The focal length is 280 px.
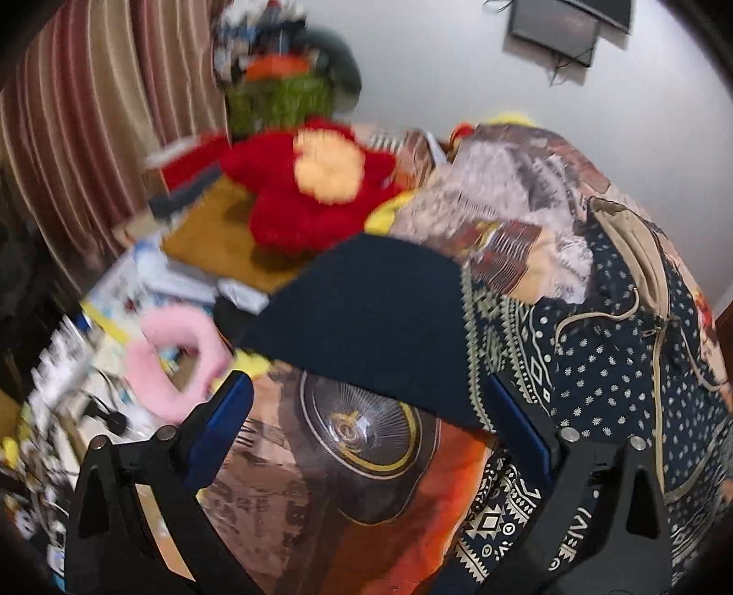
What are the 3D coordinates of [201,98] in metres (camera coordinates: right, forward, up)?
(-0.830, 0.962, 0.983)

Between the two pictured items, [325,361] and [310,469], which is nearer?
[310,469]

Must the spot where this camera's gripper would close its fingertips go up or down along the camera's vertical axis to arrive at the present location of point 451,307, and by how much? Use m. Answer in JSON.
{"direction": "up", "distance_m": 0.024}

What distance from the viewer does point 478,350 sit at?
0.216 metres

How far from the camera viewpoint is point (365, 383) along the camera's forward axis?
17.7 centimetres

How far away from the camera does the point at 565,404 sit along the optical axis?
0.229 metres

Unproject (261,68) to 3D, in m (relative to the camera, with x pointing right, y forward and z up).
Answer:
(-0.451, 0.847, 0.964)

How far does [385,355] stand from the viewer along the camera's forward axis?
0.189m

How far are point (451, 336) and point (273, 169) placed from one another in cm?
31.5

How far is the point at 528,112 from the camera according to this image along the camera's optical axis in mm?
979

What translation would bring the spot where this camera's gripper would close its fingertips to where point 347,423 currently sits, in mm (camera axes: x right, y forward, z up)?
(-12, 31, -45)

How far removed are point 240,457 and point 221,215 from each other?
406mm

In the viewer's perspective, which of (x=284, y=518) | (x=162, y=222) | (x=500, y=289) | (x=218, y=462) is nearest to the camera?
(x=218, y=462)

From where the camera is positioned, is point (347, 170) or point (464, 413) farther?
point (347, 170)

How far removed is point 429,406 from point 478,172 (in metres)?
0.428

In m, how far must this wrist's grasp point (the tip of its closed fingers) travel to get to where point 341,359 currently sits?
0.057

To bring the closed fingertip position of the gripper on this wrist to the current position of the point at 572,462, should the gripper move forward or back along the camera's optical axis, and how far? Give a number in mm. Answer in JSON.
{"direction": "back", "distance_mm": 80}

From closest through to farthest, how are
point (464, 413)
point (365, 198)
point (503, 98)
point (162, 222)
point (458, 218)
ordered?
point (464, 413)
point (458, 218)
point (365, 198)
point (162, 222)
point (503, 98)

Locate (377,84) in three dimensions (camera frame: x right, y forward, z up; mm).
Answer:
(54, 1182, 1106)

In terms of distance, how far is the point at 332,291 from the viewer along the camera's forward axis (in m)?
0.214

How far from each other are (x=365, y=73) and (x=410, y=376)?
1560 mm

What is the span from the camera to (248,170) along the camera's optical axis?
13.48 inches

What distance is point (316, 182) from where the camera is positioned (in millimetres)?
354

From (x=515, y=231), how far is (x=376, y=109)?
1331 millimetres

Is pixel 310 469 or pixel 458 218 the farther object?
pixel 458 218

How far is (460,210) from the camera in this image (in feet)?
1.202

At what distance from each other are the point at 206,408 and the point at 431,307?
17.4cm
